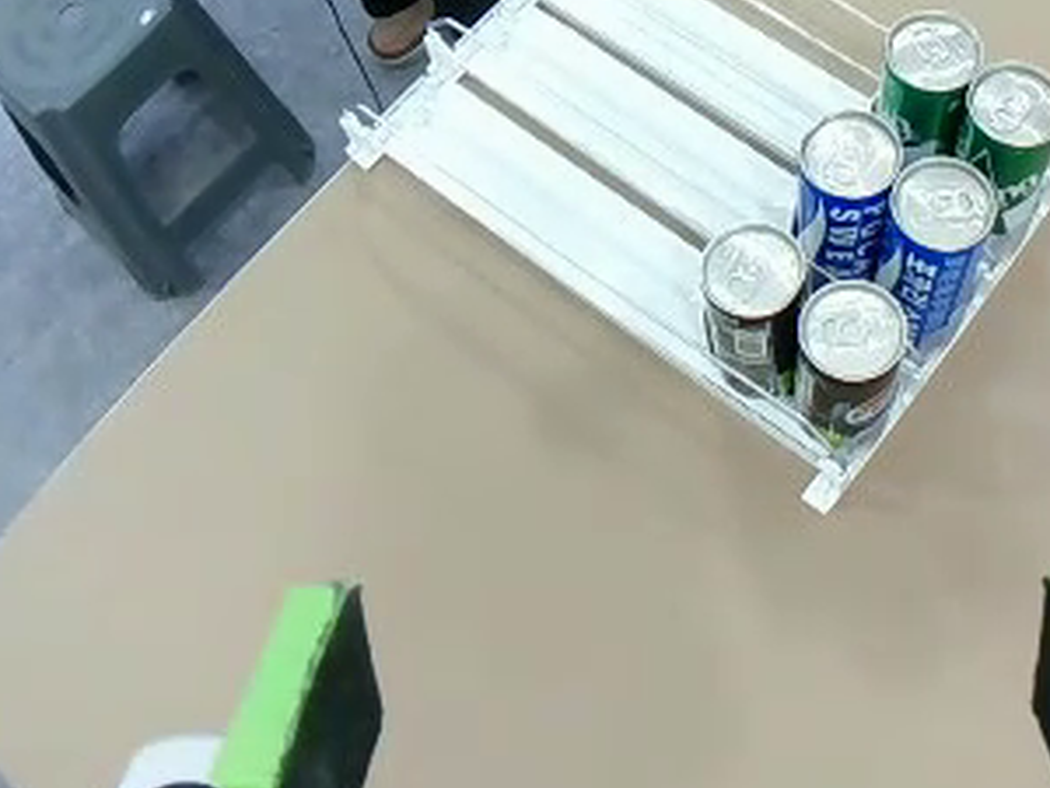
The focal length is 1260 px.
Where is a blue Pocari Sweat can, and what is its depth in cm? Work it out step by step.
Position in the image: (848, 162)
Opposite edges: (801, 186), (887, 203)
Span in the image = √((887 - 801)² + (203 - 186)²) = 88 px
Actual span ≈ 4.3 cm
Depth = focal length × actual span / span in the image = 1260 × 4.3 / 88 = 61.6 cm
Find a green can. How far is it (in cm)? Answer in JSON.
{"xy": [1020, 110], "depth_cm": 62.3}
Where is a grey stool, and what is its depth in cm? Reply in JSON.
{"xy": [92, 29], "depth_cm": 146.6}
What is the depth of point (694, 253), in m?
0.748
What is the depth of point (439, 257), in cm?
75.8
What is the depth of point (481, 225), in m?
0.768
